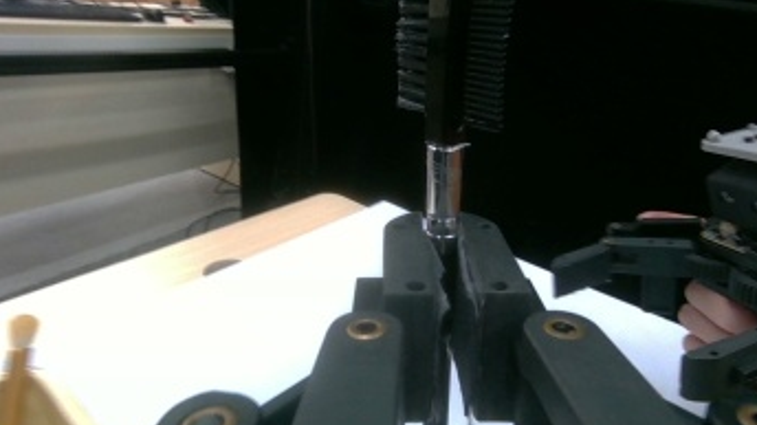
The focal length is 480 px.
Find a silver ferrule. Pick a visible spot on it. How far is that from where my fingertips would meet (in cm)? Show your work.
Where the fingertips would meet: at (433, 254), depth ≈ 11.4 cm
Silver ferrule: at (445, 155), depth ≈ 9.1 cm
Ahead = object depth − fingertip depth = 9.1 − 11.4 = -2.3 cm
Right of the fingertips ≈ 0.1 cm
Down from the fingertips ≈ -2.0 cm
Straight-line distance = √(ahead² + right² + down²) = √((-2.3)² + 0.1² + (-2.0)²) = 3.0 cm
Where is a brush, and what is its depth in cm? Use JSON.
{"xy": [23, 327], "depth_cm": 19.2}
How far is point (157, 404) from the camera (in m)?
0.320
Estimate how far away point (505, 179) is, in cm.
118.3
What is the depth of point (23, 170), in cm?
125.8
